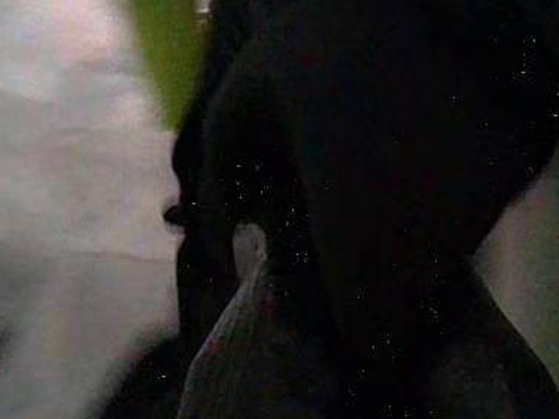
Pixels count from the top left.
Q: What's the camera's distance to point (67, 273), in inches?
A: 31.4 inches
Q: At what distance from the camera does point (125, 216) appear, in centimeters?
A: 83.5 centimeters
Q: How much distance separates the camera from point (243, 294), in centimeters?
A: 6.2 centimeters
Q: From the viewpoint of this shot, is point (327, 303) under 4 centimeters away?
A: No
